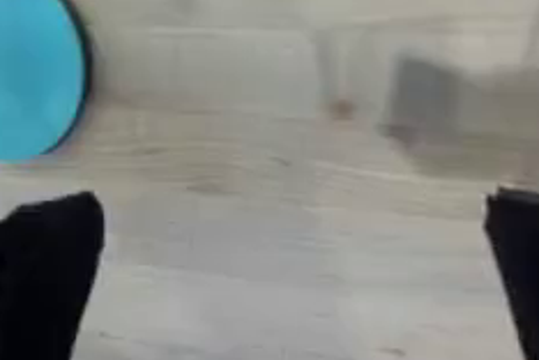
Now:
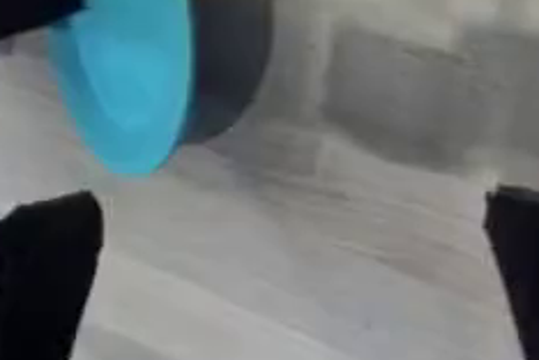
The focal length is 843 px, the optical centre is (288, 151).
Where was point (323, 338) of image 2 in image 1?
[166, 264]
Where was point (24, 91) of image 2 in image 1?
out of view
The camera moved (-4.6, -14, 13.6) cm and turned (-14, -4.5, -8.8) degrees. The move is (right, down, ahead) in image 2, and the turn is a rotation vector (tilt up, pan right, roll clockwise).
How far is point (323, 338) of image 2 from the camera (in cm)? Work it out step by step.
In image 1: (166, 264)
Lens distortion: small
Corrected for the turn = (166, 264) rotated by (14, 4.5, 8.8) degrees = (233, 43)
Shift in y = 43 - 338 = -295 px
Pixels from centre = 43 - 151 = -108 px
Depth = (focal length * move down - pixels from centre * move ahead) / shift = (843 * (-14) - (-108) * 13.6) / (-295) = (-11802 - (-1468.8)) / (-295) = -10333.2 / (-295) = 35.0 cm
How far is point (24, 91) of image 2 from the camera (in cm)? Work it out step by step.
In image 1: out of view, so can't triangulate
Depth ≈ 38.9 cm
